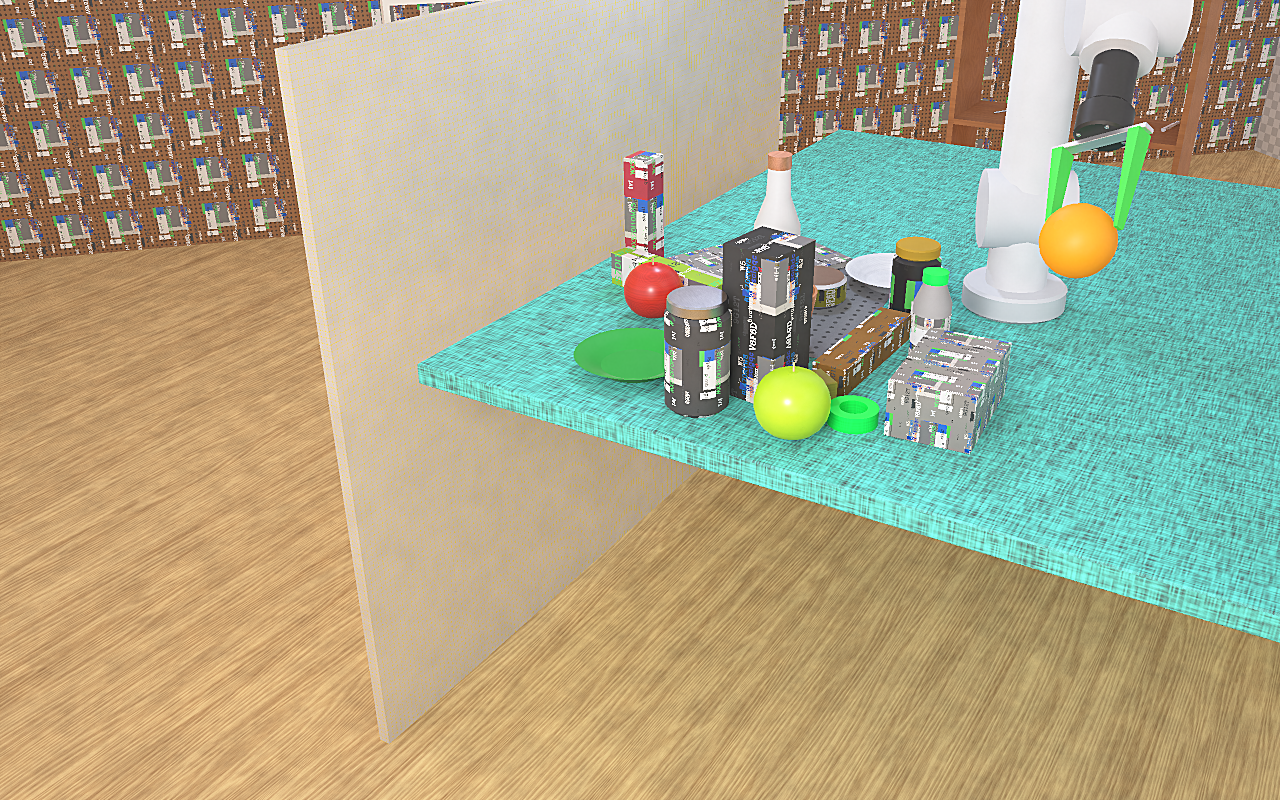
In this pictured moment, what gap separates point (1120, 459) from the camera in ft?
4.114

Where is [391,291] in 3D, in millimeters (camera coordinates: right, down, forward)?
(-343, -150, 1627)

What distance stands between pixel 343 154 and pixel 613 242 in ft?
2.234

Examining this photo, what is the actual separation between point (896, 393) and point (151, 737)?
4.407 feet

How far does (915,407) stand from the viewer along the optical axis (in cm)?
127.4

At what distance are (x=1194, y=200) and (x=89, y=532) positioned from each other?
2203 millimetres

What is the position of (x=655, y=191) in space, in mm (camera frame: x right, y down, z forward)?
(22, -297, 1682)

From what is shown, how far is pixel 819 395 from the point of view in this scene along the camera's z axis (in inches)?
49.72

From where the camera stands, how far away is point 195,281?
3.657m

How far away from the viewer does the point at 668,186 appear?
220.5cm

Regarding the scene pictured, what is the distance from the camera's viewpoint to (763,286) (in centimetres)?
130.4

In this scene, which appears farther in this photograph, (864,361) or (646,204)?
(646,204)

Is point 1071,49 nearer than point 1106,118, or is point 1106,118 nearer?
point 1106,118

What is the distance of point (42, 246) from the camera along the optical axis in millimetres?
3841

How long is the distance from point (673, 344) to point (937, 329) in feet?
1.061

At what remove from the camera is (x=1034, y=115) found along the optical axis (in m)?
1.470

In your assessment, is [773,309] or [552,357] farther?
[552,357]
